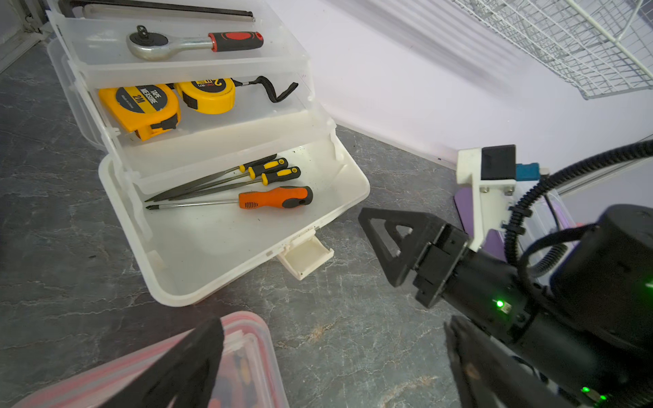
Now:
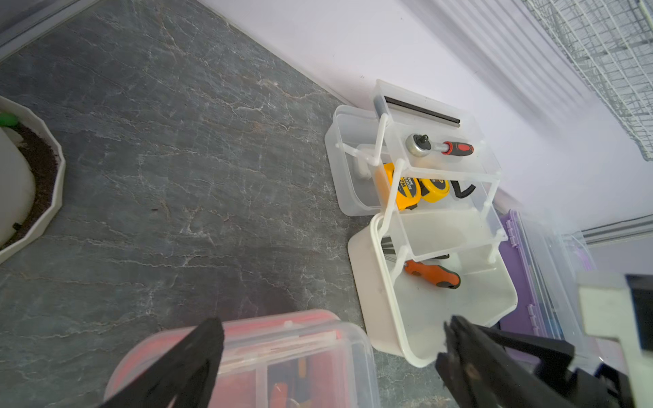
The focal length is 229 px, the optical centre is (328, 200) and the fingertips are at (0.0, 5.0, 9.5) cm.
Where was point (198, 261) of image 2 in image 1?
[145, 297]
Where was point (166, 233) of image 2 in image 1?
[107, 277]
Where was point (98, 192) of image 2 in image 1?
[28, 252]
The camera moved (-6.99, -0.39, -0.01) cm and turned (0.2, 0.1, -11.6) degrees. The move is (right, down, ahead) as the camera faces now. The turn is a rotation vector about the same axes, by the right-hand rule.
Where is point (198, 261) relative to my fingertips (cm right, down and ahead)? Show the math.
Match in image 1: (145, 297)
Lens distortion: small
Without the rotation = (145, 297) rotated by (-0.2, -0.1, 11.6) degrees = (128, 259)
Shift in x = 128 - 198 = -70 px
Pixels from centre = 128 - 328 = -200 px
Depth = (focal length * move right - pixels from centre * move ahead) / shift = (229 * (-6.99) - (-200) * (-0.01)) / (-70) = (-1600.71 - 2) / (-70) = -1602.71 / (-70) = 22.9 cm
Right of the camera: about -13.0 cm
Down from the camera: about 5.7 cm
Offset = (right, down, depth) - fingertips = (-13.0, 5.7, 22.9) - (0.0, 5.0, 9.5) = (-13.0, 0.7, 13.4) cm
Between the fingers? no
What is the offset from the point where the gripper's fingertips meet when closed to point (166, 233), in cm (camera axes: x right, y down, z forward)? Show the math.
Match in image 1: (107, 277)
Lens distortion: small
Without the rotation = (107, 277) rotated by (-0.2, -0.1, 11.6) degrees = (95, 232)
Shift in x = 95 - 166 = -71 px
Pixels from centre = 95 - 328 = -233 px
Depth = (focal length * move right - pixels from centre * move ahead) / shift = (229 * (-6.99) - (-233) * (-0.01)) / (-71) = (-1600.71 - 2.33) / (-71) = -1603.04 / (-71) = 22.6 cm
Right of the camera: about -16.1 cm
Down from the camera: about 3.0 cm
Offset = (right, down, depth) - fingertips = (-16.1, 3.0, 22.6) - (0.0, 5.0, 9.5) = (-16.1, -2.0, 13.1) cm
Between the fingers? no
